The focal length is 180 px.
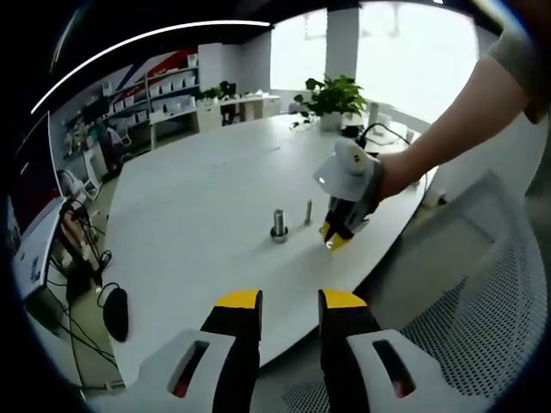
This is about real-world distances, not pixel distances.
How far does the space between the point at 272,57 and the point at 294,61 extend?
30.30 inches

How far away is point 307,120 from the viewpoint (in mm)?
904

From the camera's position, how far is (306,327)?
0.772 feet

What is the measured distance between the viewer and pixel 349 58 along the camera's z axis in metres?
2.013

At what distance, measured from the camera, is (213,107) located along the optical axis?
7.932ft

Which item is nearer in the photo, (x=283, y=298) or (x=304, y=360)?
(x=304, y=360)

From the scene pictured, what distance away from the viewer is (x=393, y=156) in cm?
23.3

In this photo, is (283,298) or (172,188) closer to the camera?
(283,298)

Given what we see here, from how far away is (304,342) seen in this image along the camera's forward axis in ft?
0.721

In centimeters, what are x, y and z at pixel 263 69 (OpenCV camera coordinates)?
(-58.2, -342.3, 345.1)

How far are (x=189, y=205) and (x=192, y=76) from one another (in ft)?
17.075

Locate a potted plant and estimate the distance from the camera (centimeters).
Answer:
(331,96), 86.1 centimeters

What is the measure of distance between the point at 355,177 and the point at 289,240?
0.203m

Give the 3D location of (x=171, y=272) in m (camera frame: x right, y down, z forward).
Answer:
(-0.231, 0.125, 0.295)

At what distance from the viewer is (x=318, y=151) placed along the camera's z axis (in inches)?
29.60

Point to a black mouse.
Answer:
[114,311]

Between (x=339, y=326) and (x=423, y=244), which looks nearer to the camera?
(x=339, y=326)

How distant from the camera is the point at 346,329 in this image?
63 millimetres

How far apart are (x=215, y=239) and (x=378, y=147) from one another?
894 millimetres
